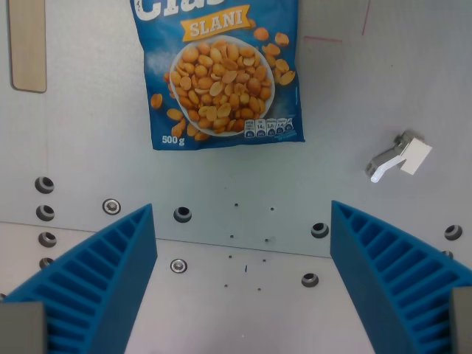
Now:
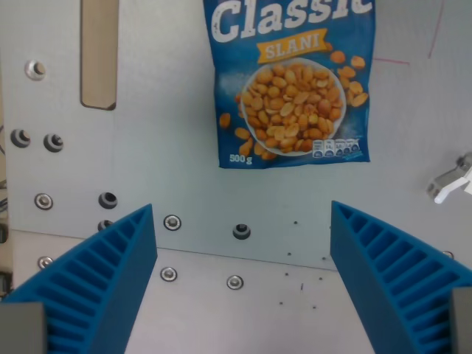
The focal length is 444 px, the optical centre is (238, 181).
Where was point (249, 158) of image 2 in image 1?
[182, 140]
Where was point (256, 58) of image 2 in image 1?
[181, 36]
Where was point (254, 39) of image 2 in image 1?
[177, 17]
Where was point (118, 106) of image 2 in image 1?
[49, 89]
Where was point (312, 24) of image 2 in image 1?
[234, 1]
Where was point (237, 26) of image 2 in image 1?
[159, 4]
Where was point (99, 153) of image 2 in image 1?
[32, 137]
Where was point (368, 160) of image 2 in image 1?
[302, 140]
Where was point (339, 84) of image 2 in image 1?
[265, 62]
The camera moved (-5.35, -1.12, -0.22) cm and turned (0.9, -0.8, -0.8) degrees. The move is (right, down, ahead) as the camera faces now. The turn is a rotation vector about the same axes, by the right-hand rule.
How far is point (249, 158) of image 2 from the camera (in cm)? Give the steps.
Match in image 1: (182, 140)
Lens distortion: small
With the camera's turn undone = (182, 140) rotated by (-0.9, 0.8, 0.8) degrees = (189, 146)
Disparity in x = 189 - 249 = -60 px
Pixels from centre = 189 - 238 = -49 px
Depth = (focal length * move right - pixels from centre * move ahead) / disparity = (444 * (-5.35) - (-49) * (-0.22)) / (-60) = (-2375.4 - 10.78) / (-60) = -2386.18 / (-60) = 39.8 cm
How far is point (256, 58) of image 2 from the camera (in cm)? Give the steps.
Match in image 1: (181, 36)
Lens distortion: small
With the camera's turn undone = (181, 36) rotated by (-0.9, 0.8, 0.8) degrees = (190, 43)
Disparity in x = 190 - 256 = -66 px
Pixels from centre = 190 - 238 = -48 px
Depth = (focal length * move right - pixels from centre * move ahead) / disparity = (444 * (-5.35) - (-48) * (-0.22)) / (-66) = (-2375.4 - 10.56) / (-66) = -2385.96 / (-66) = 36.2 cm
